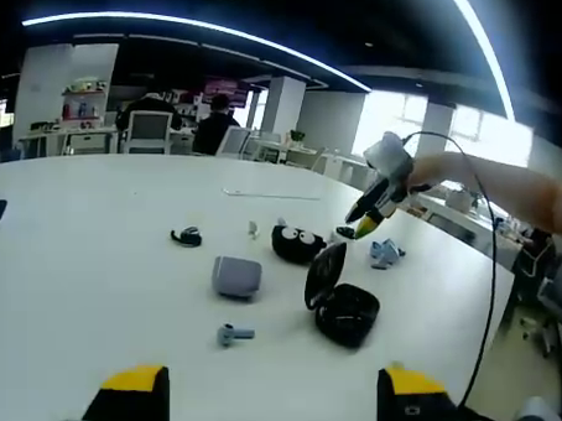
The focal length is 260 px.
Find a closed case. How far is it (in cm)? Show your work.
Pixel: (237, 277)
Opposite edges: (211, 274), (260, 282)
Span in the image = √((260 − 211)² + (282 − 274)²) = 50 px
True span ≈ 4.8 cm
Distance from the camera = focal length × true span / span in the image = 260 × 4.8 / 50 = 25.0 cm
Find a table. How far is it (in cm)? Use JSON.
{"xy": [57, 306], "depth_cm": 17.1}
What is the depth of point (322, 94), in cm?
594.1
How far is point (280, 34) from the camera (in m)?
3.299
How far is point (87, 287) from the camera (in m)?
0.207
